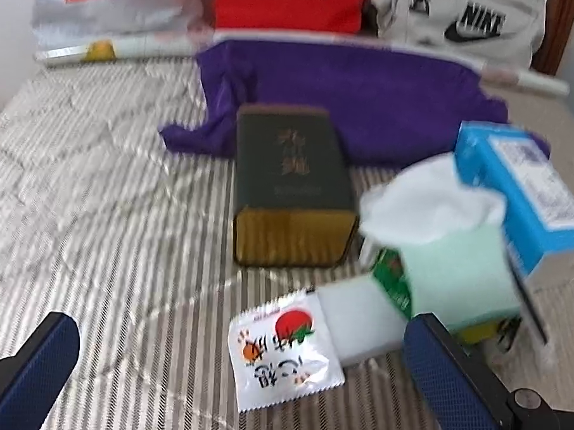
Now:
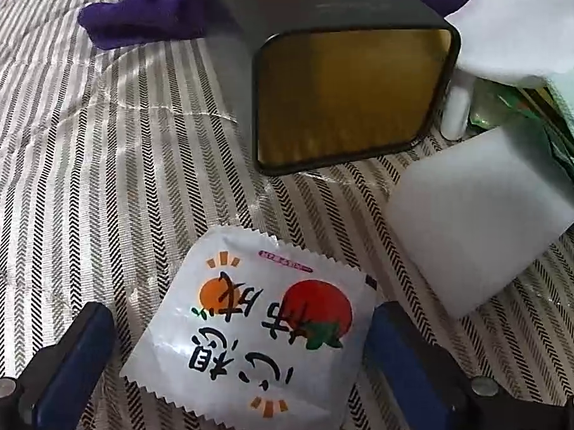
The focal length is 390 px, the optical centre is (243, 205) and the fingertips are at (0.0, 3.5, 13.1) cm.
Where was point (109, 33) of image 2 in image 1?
[177, 144]
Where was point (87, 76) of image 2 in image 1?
[158, 172]
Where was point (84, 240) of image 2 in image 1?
[138, 279]
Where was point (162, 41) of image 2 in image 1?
[210, 156]
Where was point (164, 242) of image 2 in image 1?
[178, 290]
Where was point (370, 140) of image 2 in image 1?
[306, 260]
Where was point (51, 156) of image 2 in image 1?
[127, 224]
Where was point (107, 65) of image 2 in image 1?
[172, 168]
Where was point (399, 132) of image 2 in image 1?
[325, 259]
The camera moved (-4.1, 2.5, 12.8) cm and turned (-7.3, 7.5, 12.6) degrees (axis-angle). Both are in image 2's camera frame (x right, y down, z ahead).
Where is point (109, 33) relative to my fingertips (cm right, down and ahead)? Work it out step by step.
In image 1: (177, 144)
Lens distortion: too large to triangulate
Depth ≈ 21.1 cm
Right of the camera ≈ -8.2 cm
Down from the camera ≈ -10.5 cm
From the fingertips = (right, down, depth) - fingertips = (-8.2, -10.5, 21.1) - (0.0, 3.5, 13.1) = (-8.2, -14.0, 8.0) cm
Would closing now pinch that exact spot? no
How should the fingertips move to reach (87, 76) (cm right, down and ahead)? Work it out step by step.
In image 1: (158, 172)
Lens distortion: too large to triangulate
Depth ≈ 20.5 cm
Right of the camera ≈ -9.1 cm
Down from the camera ≈ -7.5 cm
From the fingertips = (right, down, depth) - fingertips = (-9.1, -7.5, 20.5) - (0.0, 3.5, 13.1) = (-9.1, -11.0, 7.4) cm
Would closing now pinch that exact spot? no
